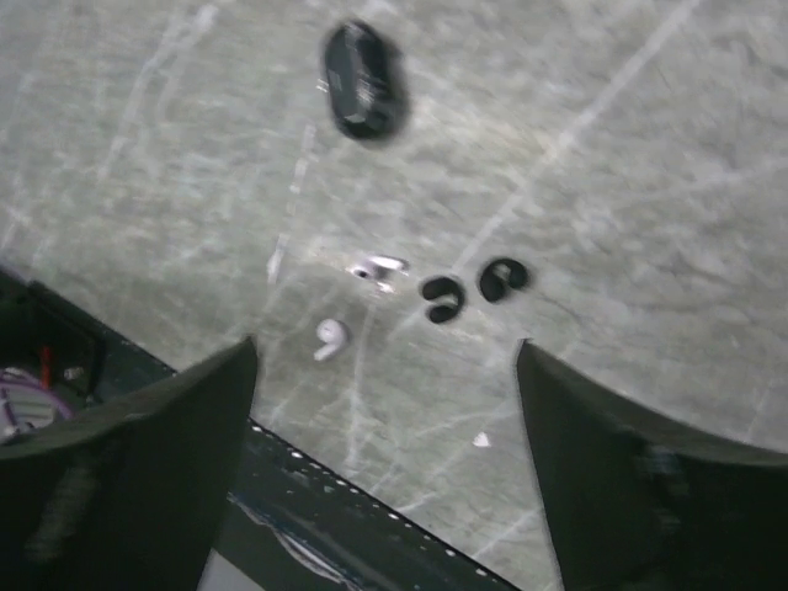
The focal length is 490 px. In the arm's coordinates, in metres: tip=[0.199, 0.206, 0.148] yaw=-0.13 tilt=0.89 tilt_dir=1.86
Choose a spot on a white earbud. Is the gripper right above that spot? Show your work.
White earbud: at (333, 331)
Spot straight below the gripper: (503, 308)
Offset right in the image ≈ -0.105 m
Offset up in the image ≈ -0.020 m
Image right, in the arm's axes = (cos(yaw), sin(yaw)) = (cos(-0.13), sin(-0.13)) = (0.992, -0.130)
Image up, in the arm's axes = (-sin(yaw), cos(yaw)) = (0.130, 0.992)
Move = offset right * image right + offset up * image up = -0.105 * (0.992, -0.130) + (-0.020) * (0.130, 0.992) = (-0.107, -0.006) m
Goal = tip + move = (0.199, 0.206) + (-0.107, -0.006) = (0.092, 0.200) m
Length of the move = sqrt((-0.107)^2 + (-0.006)^2) = 0.107 m
Lined up (within 0.02 m)? 0.107 >= 0.02, so no
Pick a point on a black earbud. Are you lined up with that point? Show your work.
Black earbud: at (436, 288)
Spot straight below the gripper: (503, 308)
Offset right in the image ≈ -0.037 m
Offset up in the image ≈ 0.009 m
Image right, in the arm's axes = (cos(yaw), sin(yaw)) = (cos(-0.13), sin(-0.13)) = (0.992, -0.130)
Image up, in the arm's axes = (-sin(yaw), cos(yaw)) = (0.130, 0.992)
Move = offset right * image right + offset up * image up = -0.037 * (0.992, -0.130) + 0.009 * (0.130, 0.992) = (-0.036, 0.014) m
Goal = tip + move = (0.199, 0.206) + (-0.036, 0.014) = (0.163, 0.220) m
Length of the move = sqrt((-0.036)^2 + 0.014^2) = 0.039 m
Lined up (within 0.02 m)? 0.039 >= 0.02, so no
